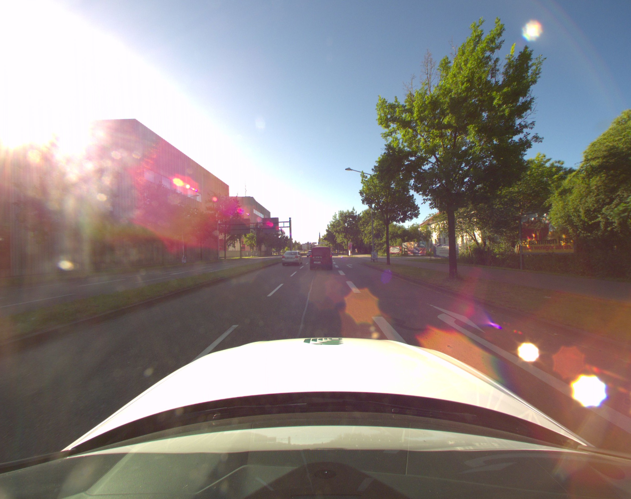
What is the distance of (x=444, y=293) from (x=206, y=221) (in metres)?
39.1

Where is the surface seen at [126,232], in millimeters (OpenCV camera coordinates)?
(-22816, -1874, 27875)

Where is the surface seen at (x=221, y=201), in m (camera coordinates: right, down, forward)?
(-20.00, -9.26, 48.02)

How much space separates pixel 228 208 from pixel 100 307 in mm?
44854

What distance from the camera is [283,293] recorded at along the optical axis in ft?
27.7

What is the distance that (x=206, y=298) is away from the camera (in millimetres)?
7748

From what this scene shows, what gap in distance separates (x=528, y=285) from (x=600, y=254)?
20.0 ft

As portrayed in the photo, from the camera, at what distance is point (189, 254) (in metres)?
49.0

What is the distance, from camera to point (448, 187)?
931 centimetres

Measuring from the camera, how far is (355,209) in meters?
48.6

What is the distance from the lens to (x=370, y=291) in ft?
27.9

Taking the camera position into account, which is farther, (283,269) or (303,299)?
(283,269)

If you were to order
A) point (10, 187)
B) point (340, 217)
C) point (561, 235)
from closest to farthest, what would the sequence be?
1. point (561, 235)
2. point (10, 187)
3. point (340, 217)

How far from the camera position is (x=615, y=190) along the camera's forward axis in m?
10.1

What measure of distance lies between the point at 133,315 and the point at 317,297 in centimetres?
485

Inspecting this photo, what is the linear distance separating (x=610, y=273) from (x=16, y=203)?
3667 cm

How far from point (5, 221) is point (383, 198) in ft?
107

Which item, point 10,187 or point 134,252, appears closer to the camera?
point 10,187

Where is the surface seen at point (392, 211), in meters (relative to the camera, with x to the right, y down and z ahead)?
(5.67, -2.83, 18.49)

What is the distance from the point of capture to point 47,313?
510cm

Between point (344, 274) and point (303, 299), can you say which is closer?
point (303, 299)

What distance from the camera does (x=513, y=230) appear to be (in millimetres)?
16812

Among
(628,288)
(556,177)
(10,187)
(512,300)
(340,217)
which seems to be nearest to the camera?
(512,300)
